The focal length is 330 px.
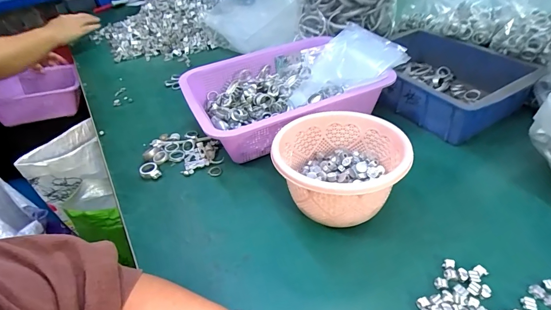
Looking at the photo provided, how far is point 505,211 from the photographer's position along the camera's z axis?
0.384 m

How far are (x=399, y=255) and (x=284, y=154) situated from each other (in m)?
0.172

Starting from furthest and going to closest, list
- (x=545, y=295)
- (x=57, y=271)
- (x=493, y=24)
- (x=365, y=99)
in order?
(x=493, y=24), (x=365, y=99), (x=545, y=295), (x=57, y=271)

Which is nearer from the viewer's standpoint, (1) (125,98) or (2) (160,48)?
(1) (125,98)

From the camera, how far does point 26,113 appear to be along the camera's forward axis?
82.9 cm

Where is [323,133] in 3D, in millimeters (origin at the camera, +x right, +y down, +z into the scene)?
(63, -28, 434)

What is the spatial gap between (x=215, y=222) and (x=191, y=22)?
0.648m

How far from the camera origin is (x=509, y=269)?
32.9 cm

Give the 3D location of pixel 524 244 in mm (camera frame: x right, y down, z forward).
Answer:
(266, 95, 349)

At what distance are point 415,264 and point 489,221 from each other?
11.1 centimetres

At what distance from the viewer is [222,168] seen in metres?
0.490

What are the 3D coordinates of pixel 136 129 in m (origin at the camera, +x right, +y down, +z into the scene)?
(-0.250, -0.045, 0.592)

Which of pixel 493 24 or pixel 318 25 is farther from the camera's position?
pixel 318 25

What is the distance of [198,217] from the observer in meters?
0.415

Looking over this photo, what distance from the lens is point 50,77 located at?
102.1cm

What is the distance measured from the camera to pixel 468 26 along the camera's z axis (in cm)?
57.6

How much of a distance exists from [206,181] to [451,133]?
36.1cm

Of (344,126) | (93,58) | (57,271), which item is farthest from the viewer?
(93,58)

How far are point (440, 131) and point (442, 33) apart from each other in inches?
9.17

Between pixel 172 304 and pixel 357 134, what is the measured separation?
0.290m

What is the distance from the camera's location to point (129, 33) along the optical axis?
87.5 centimetres

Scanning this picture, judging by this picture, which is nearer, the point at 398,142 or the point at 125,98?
the point at 398,142

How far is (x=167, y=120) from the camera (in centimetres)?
59.7
